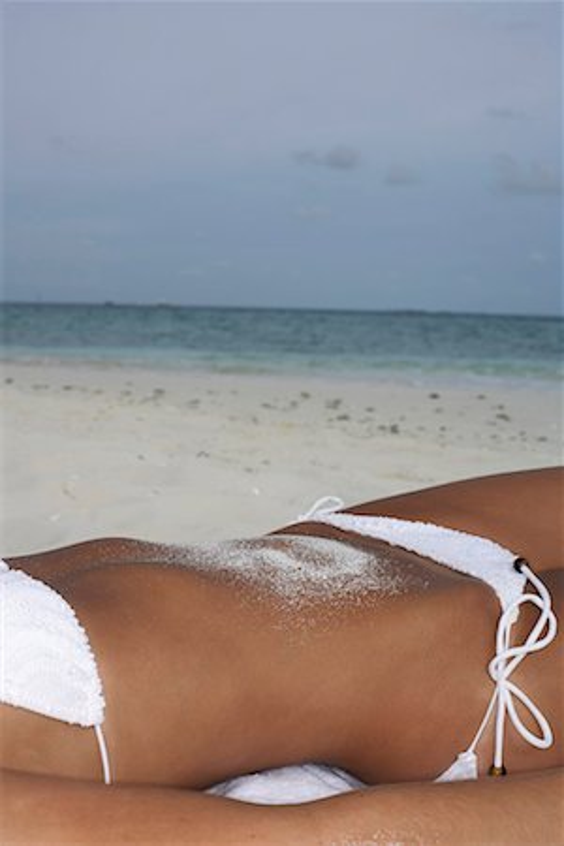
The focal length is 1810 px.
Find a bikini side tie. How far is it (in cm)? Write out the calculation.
Location: (506, 685)
Edges: (491, 775), (536, 576)
Apparent span = √((536 - 491)² + (775 - 576)²) = 204 px
Physical span ≈ 16.0 cm
Depth = focal length × physical span / apparent span = 1810 × 16.0 / 204 = 142.0 cm
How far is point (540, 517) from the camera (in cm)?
163.2
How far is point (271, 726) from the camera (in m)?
1.322
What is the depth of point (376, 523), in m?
1.555
